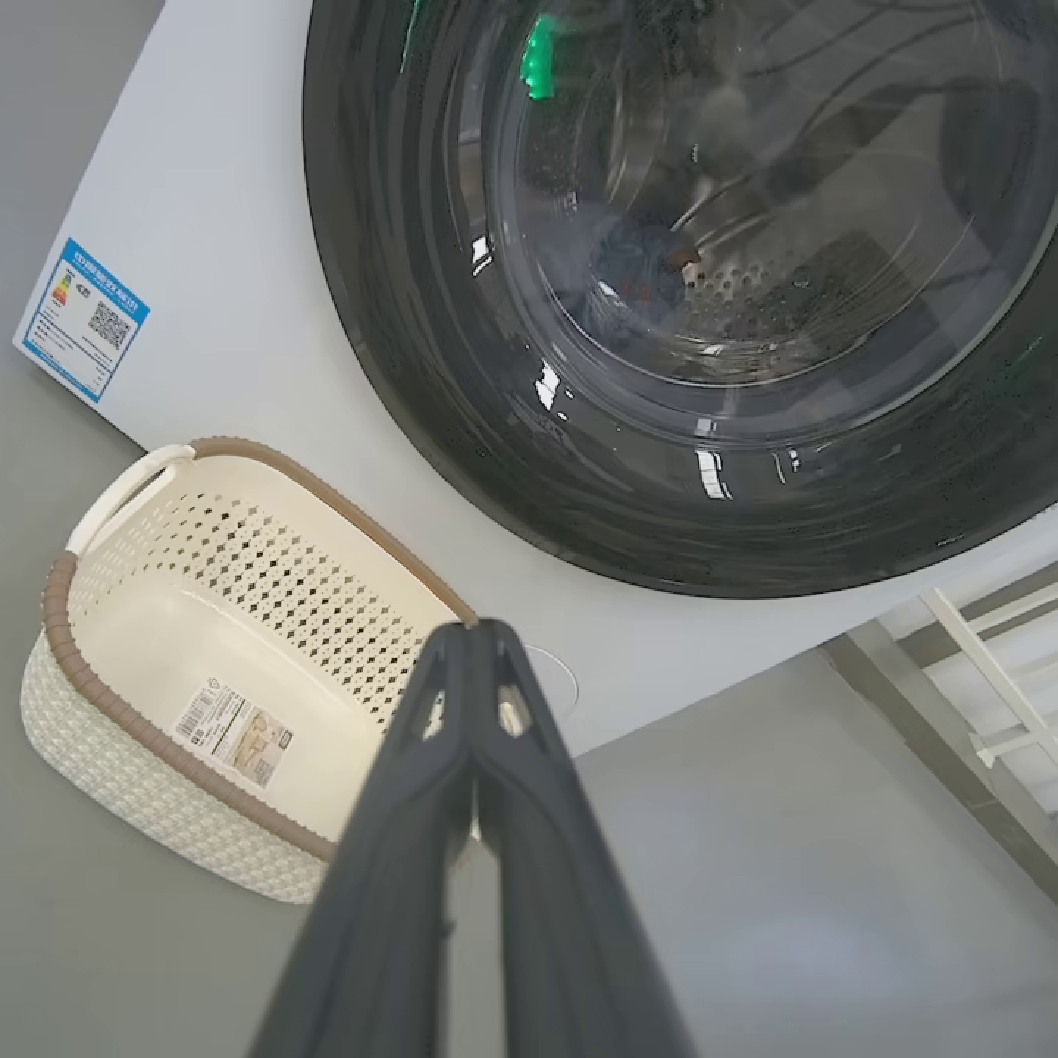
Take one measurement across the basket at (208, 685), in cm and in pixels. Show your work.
Physical size ≈ 23.1 cm
Edges: (131, 821), (323, 483)
Size in the image = √((323 - 131)² + (821 - 483)²) = 389 px
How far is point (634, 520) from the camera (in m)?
0.443
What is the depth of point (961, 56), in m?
0.315
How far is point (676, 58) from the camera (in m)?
0.352
